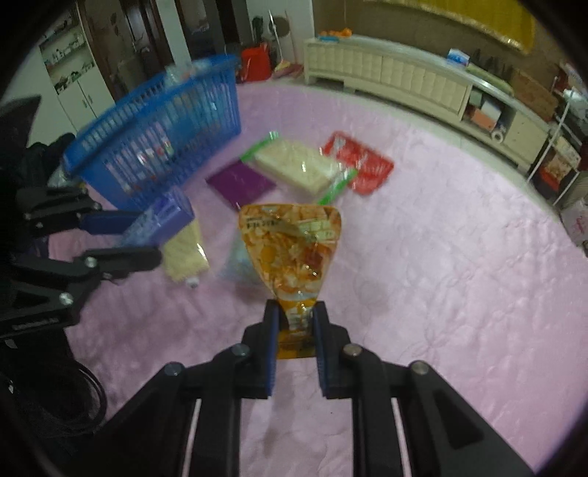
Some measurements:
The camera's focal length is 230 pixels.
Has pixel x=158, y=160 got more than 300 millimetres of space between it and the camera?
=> no
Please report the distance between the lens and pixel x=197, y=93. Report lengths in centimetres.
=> Pixel x=197, y=93 sits about 19.7 centimetres away.
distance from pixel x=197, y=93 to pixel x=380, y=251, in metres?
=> It comes to 0.263 metres.
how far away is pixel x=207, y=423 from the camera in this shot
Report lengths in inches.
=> Around 1.7 inches.
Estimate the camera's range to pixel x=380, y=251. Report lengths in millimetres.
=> Roughly 189 millimetres.
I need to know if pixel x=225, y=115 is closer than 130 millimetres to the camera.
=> no
